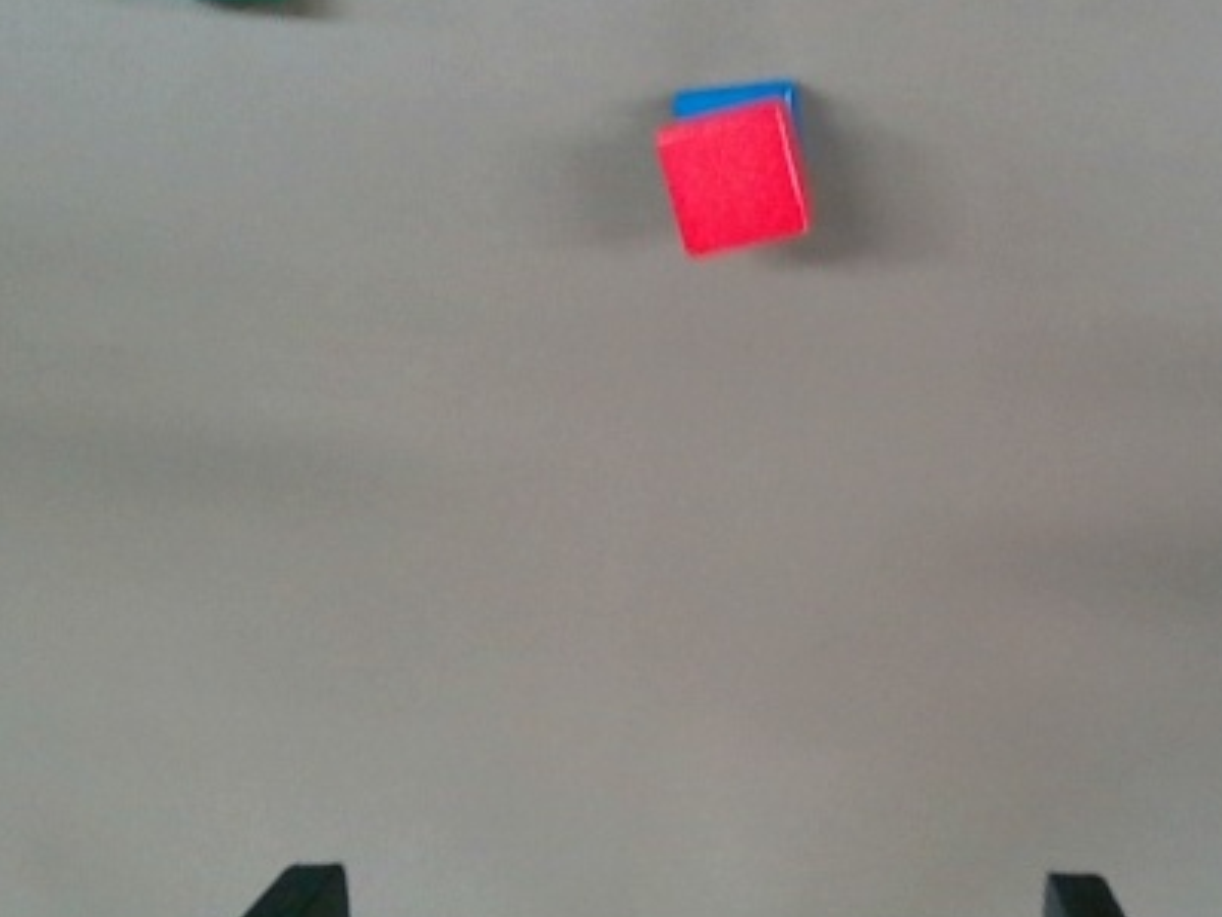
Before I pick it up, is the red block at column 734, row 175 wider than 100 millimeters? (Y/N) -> N
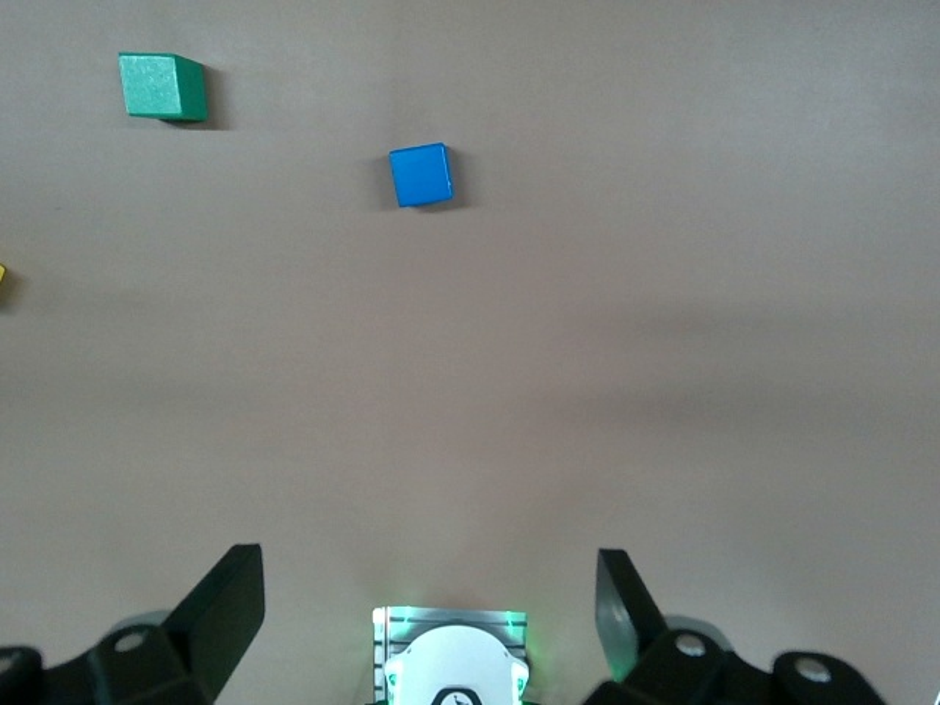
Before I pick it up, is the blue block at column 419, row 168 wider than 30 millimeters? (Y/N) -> Y
